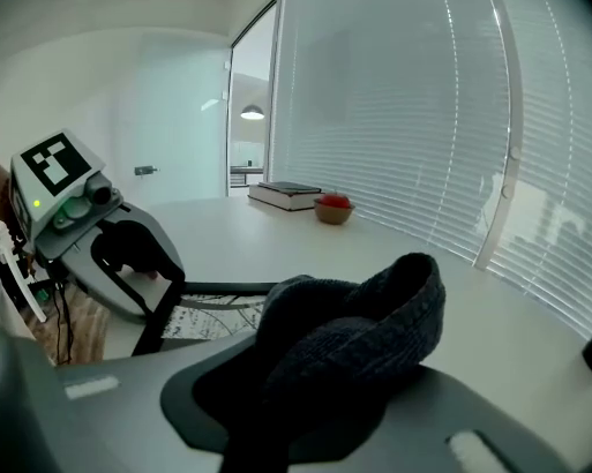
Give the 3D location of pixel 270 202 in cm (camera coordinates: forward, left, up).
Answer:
(60.2, 8.8, 12.0)

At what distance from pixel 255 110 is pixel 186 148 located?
57.42 inches

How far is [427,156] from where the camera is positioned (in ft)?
1.404

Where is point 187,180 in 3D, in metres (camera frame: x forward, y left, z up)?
(1.485, 1.042, 0.563)

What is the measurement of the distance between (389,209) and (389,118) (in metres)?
0.300

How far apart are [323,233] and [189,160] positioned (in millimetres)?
1655

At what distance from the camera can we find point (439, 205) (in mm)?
426

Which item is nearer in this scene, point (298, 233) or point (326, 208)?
point (298, 233)

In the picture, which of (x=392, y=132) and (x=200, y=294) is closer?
(x=200, y=294)

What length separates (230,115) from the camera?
1497mm

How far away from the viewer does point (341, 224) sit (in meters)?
0.479

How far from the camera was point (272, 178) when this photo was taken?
1.045 meters

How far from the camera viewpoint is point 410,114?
0.431 metres

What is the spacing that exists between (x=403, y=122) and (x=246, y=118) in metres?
2.494

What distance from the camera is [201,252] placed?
25.5cm

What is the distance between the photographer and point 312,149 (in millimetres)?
765

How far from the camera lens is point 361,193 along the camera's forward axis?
0.621m

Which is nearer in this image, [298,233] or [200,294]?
[200,294]

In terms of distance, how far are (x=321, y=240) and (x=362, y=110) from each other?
0.534 m

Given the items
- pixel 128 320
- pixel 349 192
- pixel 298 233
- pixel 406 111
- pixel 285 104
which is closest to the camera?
pixel 128 320

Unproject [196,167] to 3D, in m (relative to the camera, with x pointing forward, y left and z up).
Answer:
(1.497, 0.951, 0.687)

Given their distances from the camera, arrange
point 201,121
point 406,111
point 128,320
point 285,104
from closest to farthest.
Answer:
point 128,320 < point 406,111 < point 285,104 < point 201,121

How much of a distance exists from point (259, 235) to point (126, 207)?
0.755 feet
